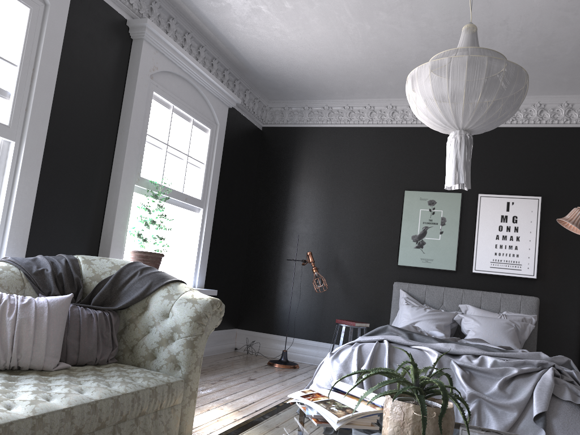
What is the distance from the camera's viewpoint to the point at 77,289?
3.45 meters

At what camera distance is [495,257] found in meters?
6.52

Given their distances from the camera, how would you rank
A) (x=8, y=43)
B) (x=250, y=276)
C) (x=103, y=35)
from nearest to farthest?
(x=8, y=43) < (x=103, y=35) < (x=250, y=276)

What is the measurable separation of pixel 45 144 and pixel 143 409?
2.43 meters

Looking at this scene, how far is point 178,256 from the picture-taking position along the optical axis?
642 cm

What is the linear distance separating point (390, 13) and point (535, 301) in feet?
12.6

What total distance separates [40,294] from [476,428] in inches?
103

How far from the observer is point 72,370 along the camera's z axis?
118 inches

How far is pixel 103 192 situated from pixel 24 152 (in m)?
1.06

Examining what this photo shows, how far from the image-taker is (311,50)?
604cm

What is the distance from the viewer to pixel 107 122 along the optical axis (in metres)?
4.76

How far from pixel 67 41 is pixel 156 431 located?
325 cm

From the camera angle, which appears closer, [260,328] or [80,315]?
[80,315]

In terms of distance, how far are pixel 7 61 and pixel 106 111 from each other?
1152 mm

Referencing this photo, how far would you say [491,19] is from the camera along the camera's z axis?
495 centimetres

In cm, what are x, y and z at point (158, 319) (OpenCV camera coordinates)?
(-90, 63, 343)

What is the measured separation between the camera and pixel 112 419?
102 inches

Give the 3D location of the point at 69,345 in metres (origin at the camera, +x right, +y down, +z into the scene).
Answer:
(-1.35, 0.72, 3.07)

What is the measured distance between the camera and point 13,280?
314 centimetres

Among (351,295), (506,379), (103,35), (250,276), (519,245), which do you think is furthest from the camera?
(250,276)

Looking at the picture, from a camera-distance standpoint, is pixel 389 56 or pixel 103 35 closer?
pixel 103 35

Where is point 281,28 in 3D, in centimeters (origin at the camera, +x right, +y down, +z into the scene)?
(-9, -222, 561)

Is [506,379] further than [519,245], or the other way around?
[519,245]
